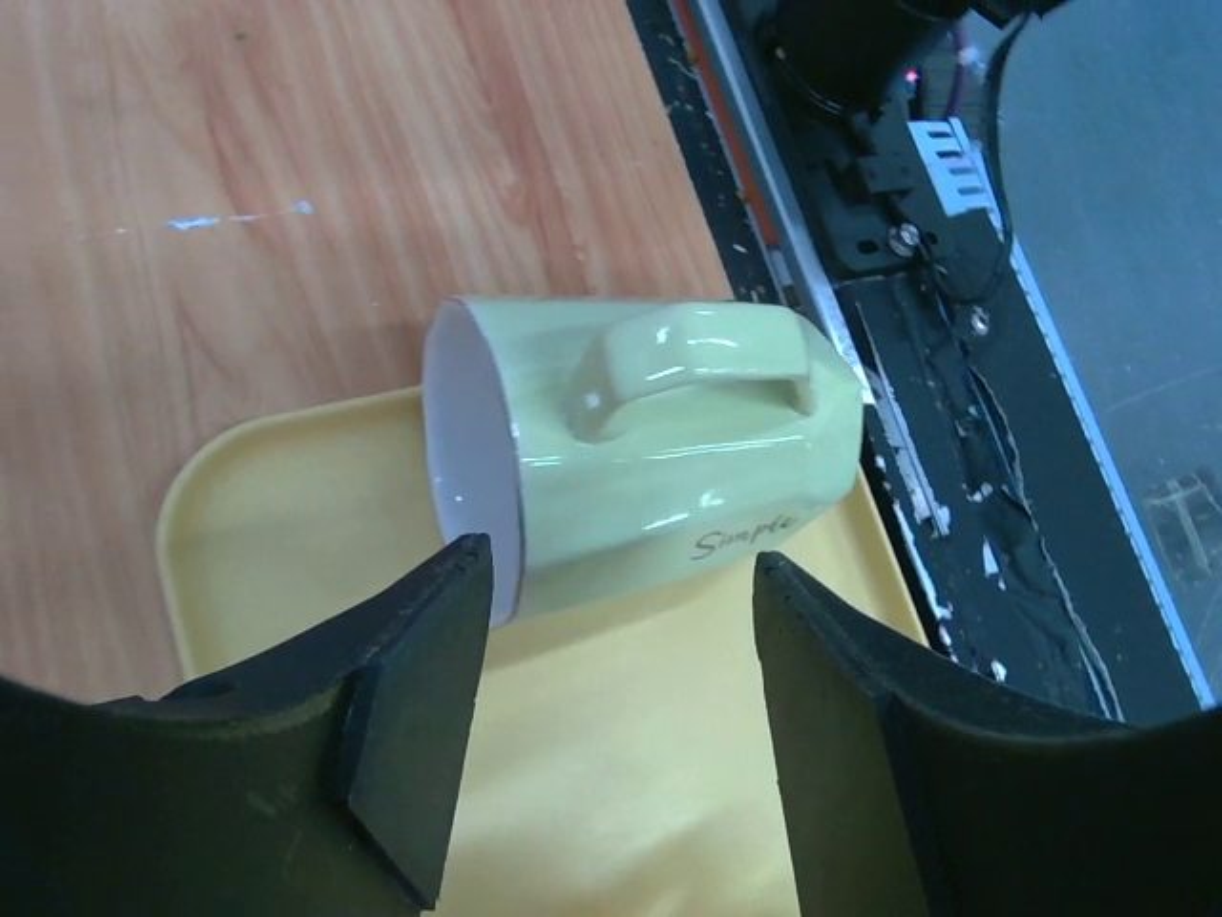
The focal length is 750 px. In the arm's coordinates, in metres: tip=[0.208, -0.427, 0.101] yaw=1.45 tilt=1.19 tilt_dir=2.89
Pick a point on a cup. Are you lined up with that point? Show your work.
Cup: at (631, 447)
Where the gripper would land if lowered straight down: (591, 572)
Error right in the image: about 0.004 m
Error up in the image: about 0.026 m
Image right, in the arm's axes = (cos(yaw), sin(yaw)) = (cos(1.45), sin(1.45)) = (0.121, 0.993)
Image up, in the arm's axes = (-sin(yaw), cos(yaw)) = (-0.993, 0.121)
Move = error right * image right + error up * image up = 0.004 * (0.121, 0.993) + 0.026 * (-0.993, 0.121) = (-0.025, 0.007) m
Target = tip + move = (0.208, -0.427) + (-0.025, 0.007) = (0.183, -0.420) m
Distance to move = sqrt((-0.025)^2 + 0.007^2) = 0.026 m
Lined up (within 0.02 m)? 0.026 >= 0.02, so no
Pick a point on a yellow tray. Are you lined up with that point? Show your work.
Yellow tray: at (621, 797)
Where the gripper would land if lowered straight down: (591, 572)
Error right in the image: about 0.030 m
Error up in the image: about -0.056 m
Image right, in the arm's axes = (cos(yaw), sin(yaw)) = (cos(1.45), sin(1.45)) = (0.121, 0.993)
Image up, in the arm's axes = (-sin(yaw), cos(yaw)) = (-0.993, 0.121)
Move = error right * image right + error up * image up = 0.030 * (0.121, 0.993) + (-0.056) * (-0.993, 0.121) = (0.059, 0.023) m
Target = tip + move = (0.208, -0.427) + (0.059, 0.023) = (0.267, -0.404) m
Distance to move = sqrt(0.059^2 + 0.023^2) = 0.063 m
Lined up (within 0.02 m)? 0.063 >= 0.02, so no
